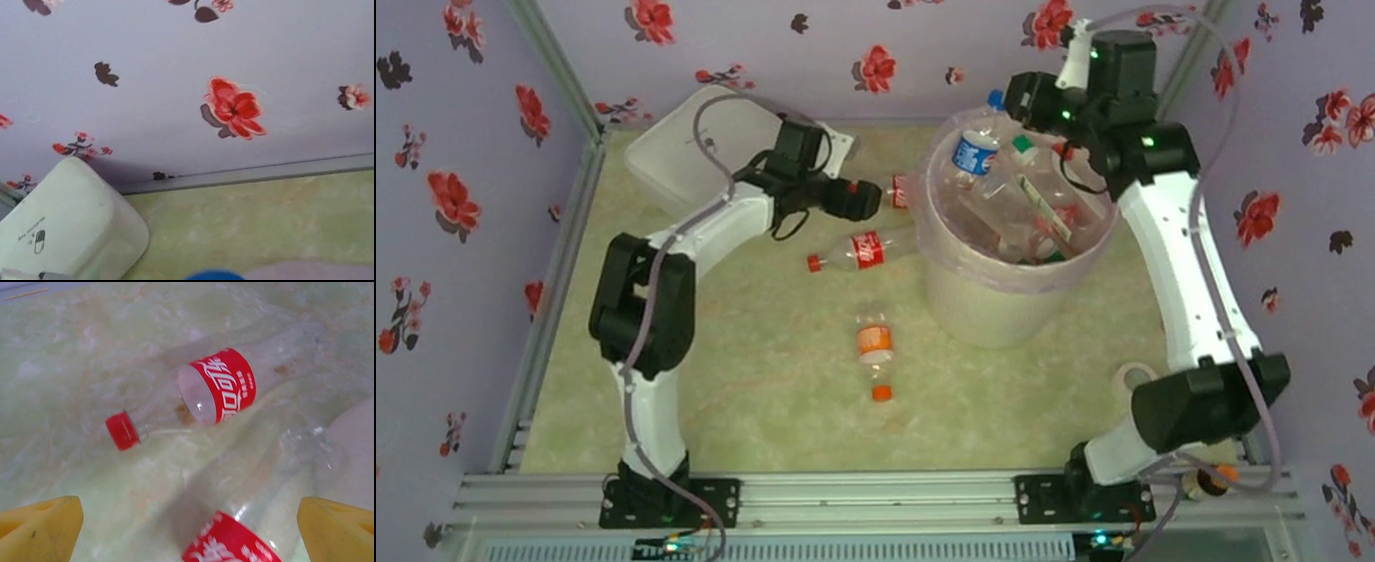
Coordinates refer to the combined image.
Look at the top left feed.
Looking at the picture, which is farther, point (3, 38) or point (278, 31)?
point (3, 38)

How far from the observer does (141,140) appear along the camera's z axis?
0.65m

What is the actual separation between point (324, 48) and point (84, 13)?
27.2 cm

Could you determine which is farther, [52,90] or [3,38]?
[52,90]

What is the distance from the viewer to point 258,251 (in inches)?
20.36

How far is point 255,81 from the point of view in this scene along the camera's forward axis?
1.622 ft

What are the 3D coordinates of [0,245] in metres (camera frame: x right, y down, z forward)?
(-0.300, 0.172, 0.663)

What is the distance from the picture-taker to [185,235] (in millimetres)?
599

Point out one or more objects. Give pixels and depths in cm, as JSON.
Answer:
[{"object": "walls", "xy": [360, 56], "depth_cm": 42.6}]

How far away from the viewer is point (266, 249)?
0.51 metres

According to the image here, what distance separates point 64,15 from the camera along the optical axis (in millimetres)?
493

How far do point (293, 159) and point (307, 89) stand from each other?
0.470ft

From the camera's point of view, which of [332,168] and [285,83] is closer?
[285,83]

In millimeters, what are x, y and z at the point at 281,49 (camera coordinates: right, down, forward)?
(105, -100, 448)

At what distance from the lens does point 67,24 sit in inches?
19.75

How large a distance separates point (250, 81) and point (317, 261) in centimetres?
23.6

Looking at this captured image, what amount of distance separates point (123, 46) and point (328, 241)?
347 millimetres

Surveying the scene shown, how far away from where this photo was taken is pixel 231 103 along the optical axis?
1.752 feet
